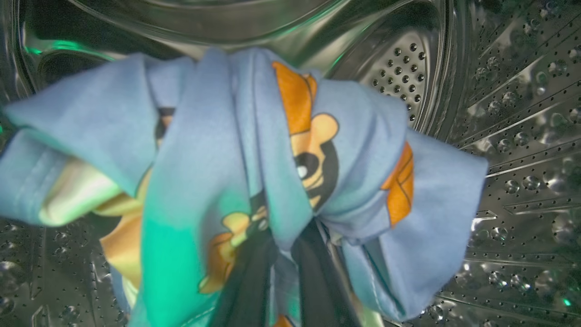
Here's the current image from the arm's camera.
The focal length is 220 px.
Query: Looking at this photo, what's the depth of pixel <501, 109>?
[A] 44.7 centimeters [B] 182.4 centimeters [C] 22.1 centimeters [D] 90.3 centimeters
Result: [C]
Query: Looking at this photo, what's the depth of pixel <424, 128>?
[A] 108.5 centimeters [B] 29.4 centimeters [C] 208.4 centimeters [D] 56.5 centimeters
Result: [B]
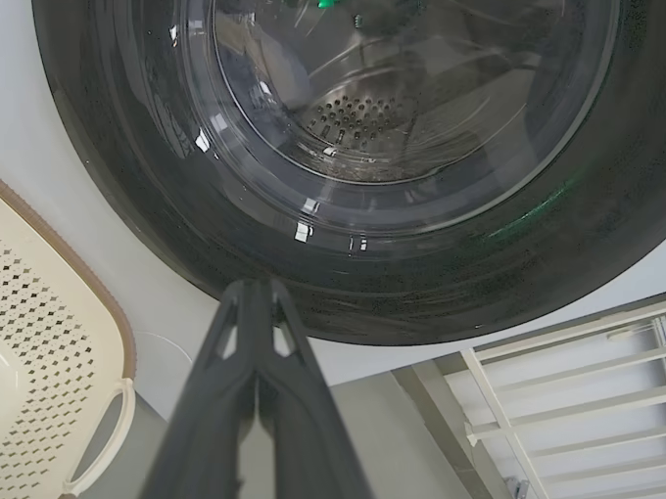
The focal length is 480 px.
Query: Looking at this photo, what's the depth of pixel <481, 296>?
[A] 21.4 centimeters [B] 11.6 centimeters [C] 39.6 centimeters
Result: [C]
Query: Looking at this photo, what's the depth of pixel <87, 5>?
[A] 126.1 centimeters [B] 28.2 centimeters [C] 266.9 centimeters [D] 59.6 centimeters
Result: [B]
